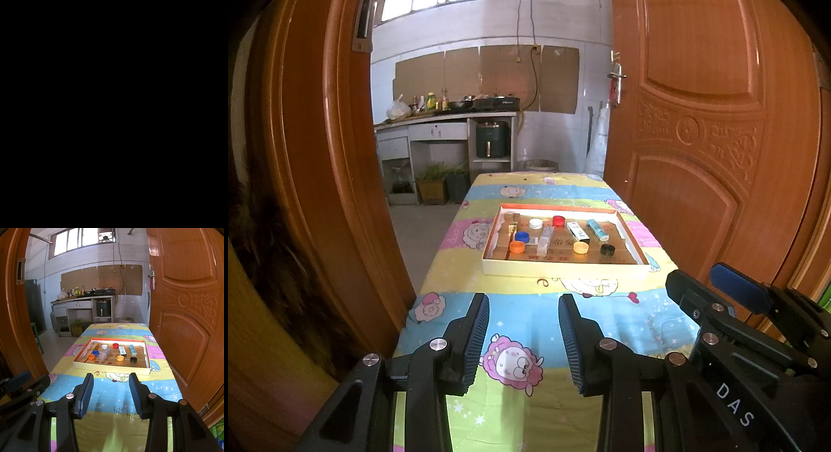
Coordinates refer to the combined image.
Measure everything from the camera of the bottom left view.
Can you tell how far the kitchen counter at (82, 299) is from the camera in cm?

161.4 cm.

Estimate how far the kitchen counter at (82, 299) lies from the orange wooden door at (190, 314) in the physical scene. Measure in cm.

156.8 cm.

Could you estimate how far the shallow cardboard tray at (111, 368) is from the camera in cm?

37.5 cm.

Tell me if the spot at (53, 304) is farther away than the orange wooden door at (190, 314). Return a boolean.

True

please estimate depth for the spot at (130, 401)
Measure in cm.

27.0 cm.

